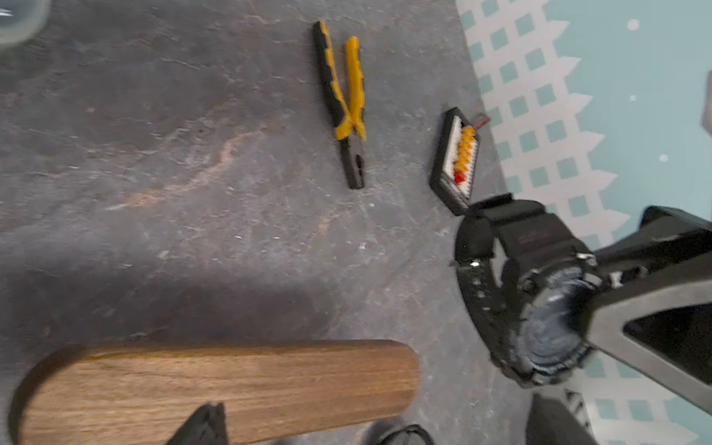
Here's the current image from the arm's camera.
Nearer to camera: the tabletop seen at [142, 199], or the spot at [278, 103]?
The tabletop seen at [142, 199].

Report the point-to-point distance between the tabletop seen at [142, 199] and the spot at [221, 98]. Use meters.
0.111 m.

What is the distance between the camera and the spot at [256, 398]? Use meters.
0.266 m.

